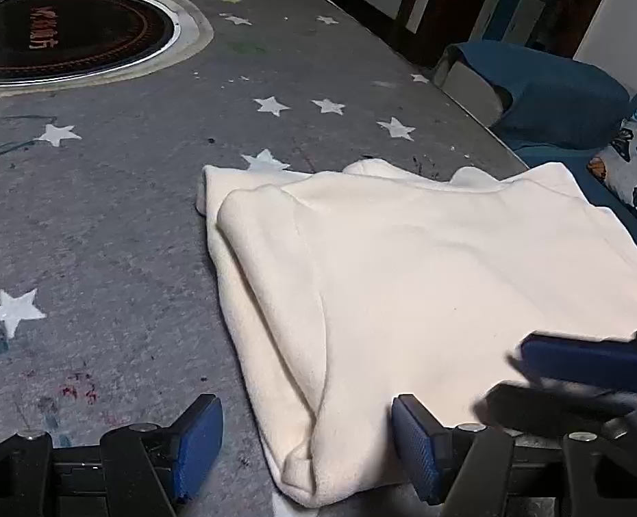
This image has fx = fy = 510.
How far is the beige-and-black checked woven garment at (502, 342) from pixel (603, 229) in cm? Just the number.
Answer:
Beige-and-black checked woven garment not visible.
Locate the grey star-patterned table cover and estimate the distance from the camera (cm).
Answer:
(29, 225), 20.3 centimetres
So which is further, pixel (198, 9) or the cream garment at (426, 282)?
Answer:
pixel (198, 9)
